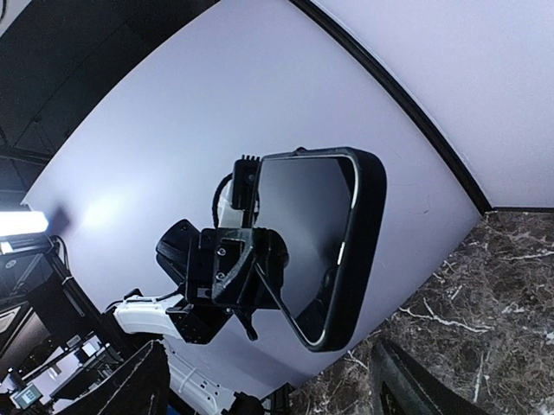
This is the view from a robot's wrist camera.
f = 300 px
Kindly provide the distance between the surface at 155,178 and the phone seen at 303,233.
A: 0.658 meters B: 0.366 meters C: 1.185 meters
A
What distance is the phone seen at 303,233 from the camera at?
A: 0.123 meters B: 0.267 meters
A
I need to know which is nearer the camera, the surface at 209,394 or the surface at 122,36.
A: the surface at 122,36 B: the surface at 209,394
B
Is the distance from the camera to the surface at 477,290 greater than the distance to the surface at 155,178?
A: No B: Yes
A
Determine the distance from the surface at 209,394 to the surface at 475,264.
A: 0.607 meters B: 1.047 meters C: 1.806 meters D: 0.352 meters
A
